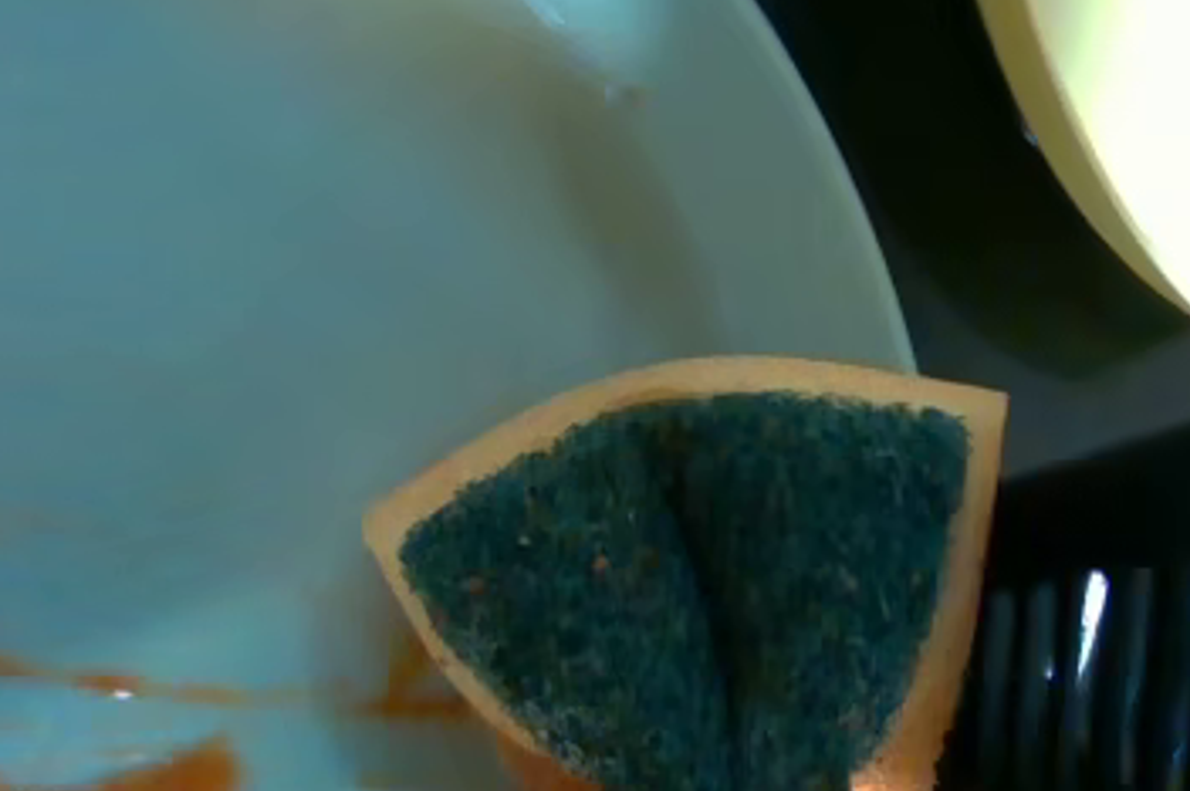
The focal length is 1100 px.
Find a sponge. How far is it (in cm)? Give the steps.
Pixel: (681, 559)
Opposite edges: (555, 755), (996, 441)
Span in the image = sqrt((996 - 555)^2 + (755 - 441)^2) = 541 px
True span ≈ 4.8 cm
Depth = focal length * true span / span in the image = 1100 * 4.8 / 541 = 9.8 cm
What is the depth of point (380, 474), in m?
0.106
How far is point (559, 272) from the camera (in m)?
0.117
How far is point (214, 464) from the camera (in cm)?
9.7
